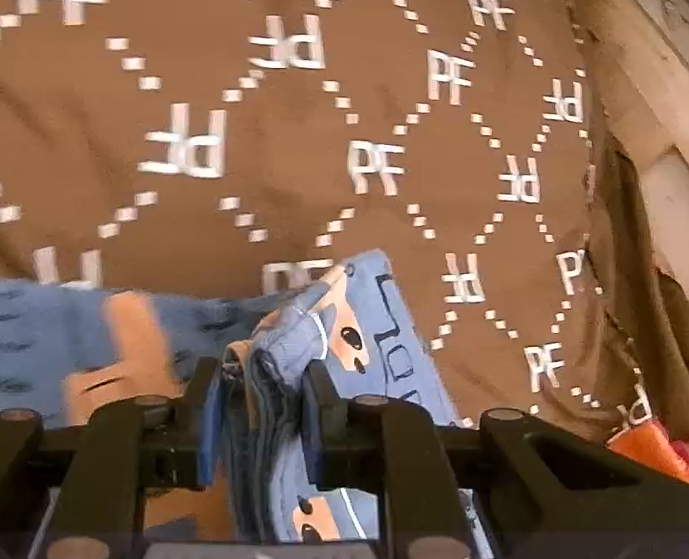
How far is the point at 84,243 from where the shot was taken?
0.187 meters

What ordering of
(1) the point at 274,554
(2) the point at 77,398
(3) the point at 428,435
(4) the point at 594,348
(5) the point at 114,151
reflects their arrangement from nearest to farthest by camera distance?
(1) the point at 274,554 < (3) the point at 428,435 < (2) the point at 77,398 < (5) the point at 114,151 < (4) the point at 594,348

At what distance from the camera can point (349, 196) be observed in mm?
268

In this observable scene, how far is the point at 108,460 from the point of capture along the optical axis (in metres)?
0.075

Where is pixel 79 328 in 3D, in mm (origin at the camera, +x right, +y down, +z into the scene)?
(-80, 16, 174)

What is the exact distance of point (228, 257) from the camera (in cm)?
22.7

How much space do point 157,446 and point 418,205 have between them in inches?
8.76

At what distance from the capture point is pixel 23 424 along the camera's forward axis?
0.268 feet

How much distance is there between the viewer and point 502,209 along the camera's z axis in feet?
1.082

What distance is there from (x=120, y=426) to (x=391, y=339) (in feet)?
0.387

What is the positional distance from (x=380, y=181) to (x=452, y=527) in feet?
0.738

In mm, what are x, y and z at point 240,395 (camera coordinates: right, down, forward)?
(-25, 28, 146)

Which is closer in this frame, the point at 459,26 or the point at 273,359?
the point at 273,359

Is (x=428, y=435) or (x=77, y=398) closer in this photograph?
(x=428, y=435)

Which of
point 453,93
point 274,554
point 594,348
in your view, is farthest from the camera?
point 594,348

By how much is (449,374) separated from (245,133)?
14.4 cm

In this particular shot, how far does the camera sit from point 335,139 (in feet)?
0.855

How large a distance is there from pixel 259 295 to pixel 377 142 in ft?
0.306

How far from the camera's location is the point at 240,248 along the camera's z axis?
231 millimetres

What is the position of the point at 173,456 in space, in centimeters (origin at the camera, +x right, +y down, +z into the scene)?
(-2.6, 2.8, 9.0)

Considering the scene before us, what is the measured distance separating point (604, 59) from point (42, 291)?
0.509 meters

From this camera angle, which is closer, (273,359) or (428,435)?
(428,435)

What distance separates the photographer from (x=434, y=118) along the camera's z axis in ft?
0.986
